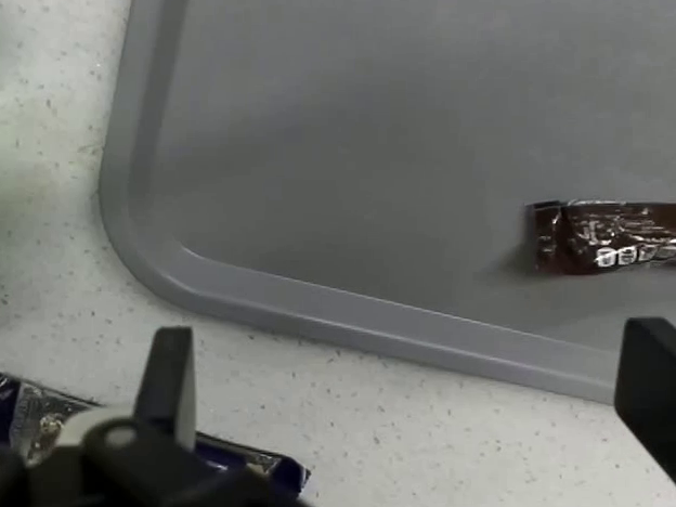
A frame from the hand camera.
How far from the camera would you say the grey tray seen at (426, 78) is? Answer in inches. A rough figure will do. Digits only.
13

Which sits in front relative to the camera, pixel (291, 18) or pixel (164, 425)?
pixel (164, 425)

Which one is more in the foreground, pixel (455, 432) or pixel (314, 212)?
pixel (314, 212)

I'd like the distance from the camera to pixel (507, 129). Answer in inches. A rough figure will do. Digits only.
14

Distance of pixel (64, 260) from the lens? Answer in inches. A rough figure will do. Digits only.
14

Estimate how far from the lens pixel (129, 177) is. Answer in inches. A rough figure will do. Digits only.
13

